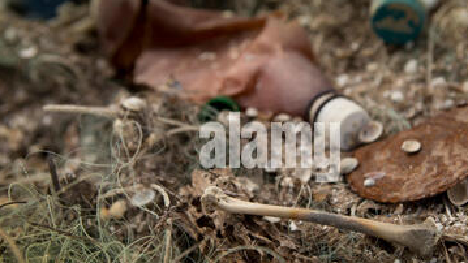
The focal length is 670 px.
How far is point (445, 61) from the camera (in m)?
0.387
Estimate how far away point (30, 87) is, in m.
0.441
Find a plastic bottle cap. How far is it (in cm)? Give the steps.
Pixel: (340, 116)
Edge pixels: (314, 99), (360, 130)
Apparent size = √((360 − 314)² + (130 − 99)²) = 55 px
Actual size ≈ 2.9 cm
Distance = focal length × actual size ÷ apparent size = 670 × 2.9 ÷ 55 = 35.3 cm
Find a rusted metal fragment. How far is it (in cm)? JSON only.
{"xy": [428, 164], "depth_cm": 32.4}
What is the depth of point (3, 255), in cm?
30.6
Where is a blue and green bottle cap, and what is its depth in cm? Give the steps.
Pixel: (398, 17)
Edge pixels: (372, 12), (424, 22)
Apparent size = √((424 − 372)² + (22 − 12)²) = 53 px
Actual size ≈ 3.0 cm
Distance = focal length × actual size ÷ apparent size = 670 × 3.0 ÷ 53 = 37.9 cm
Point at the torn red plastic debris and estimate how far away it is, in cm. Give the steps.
Pixel: (205, 48)
Edge pixels: (101, 12), (330, 87)
Apparent size = √((330 − 101)² + (87 − 12)²) = 241 px
Actual size ≈ 14.5 cm
Distance = focal length × actual size ÷ apparent size = 670 × 14.5 ÷ 241 = 40.3 cm
